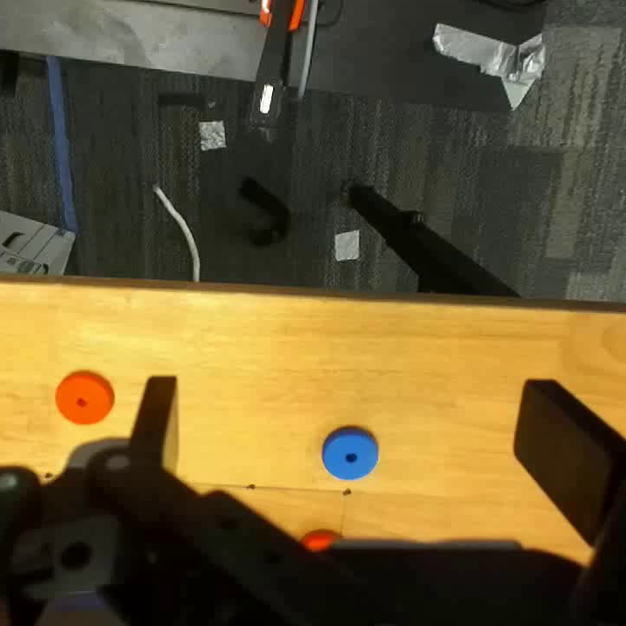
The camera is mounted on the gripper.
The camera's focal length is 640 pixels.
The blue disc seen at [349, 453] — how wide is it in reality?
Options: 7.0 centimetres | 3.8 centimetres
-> 3.8 centimetres
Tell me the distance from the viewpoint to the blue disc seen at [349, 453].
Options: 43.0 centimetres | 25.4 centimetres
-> 43.0 centimetres
